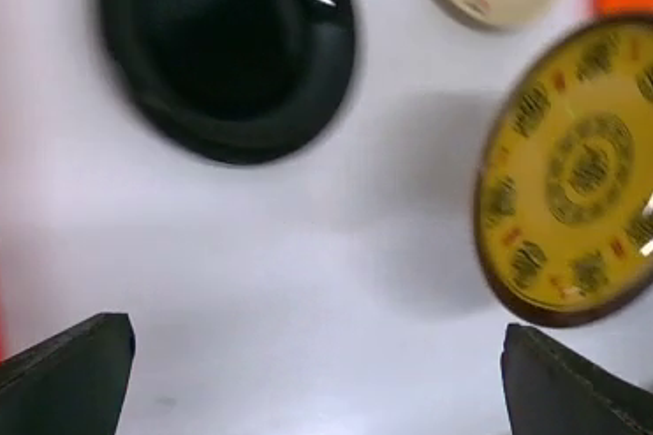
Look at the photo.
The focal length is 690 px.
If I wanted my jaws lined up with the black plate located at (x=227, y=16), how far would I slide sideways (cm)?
From here, 5.5 cm left.

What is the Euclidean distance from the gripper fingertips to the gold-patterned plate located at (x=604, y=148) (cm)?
roughly 24.0 cm

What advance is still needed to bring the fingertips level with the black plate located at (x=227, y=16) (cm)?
Around 24.8 cm to go.

